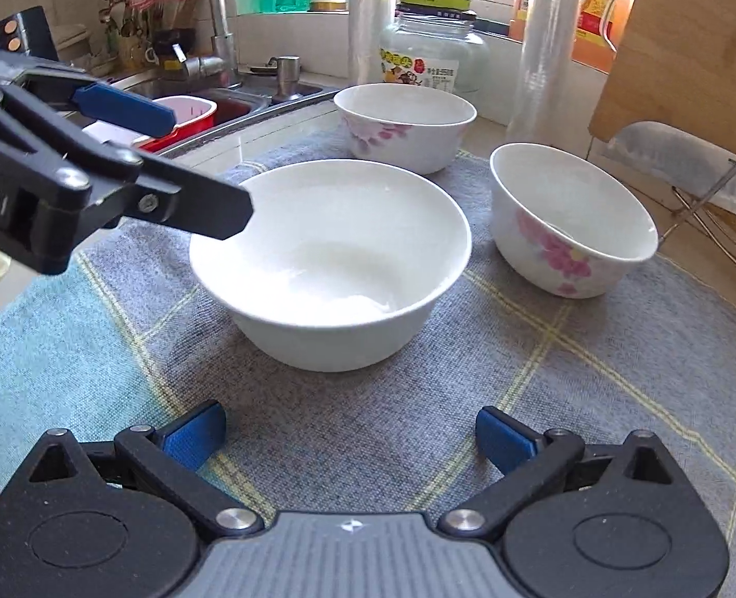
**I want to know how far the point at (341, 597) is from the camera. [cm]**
It's roughly 3.9 centimeters from the lens.

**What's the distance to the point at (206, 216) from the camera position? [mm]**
Looks like 103 millimeters.

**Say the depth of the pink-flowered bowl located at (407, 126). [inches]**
Its depth is about 9.1 inches.

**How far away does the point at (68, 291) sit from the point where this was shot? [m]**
0.186 meters.

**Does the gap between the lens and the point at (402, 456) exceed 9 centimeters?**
Yep.

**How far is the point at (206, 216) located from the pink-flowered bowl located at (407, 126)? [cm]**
Best guess: 17.1 centimeters.

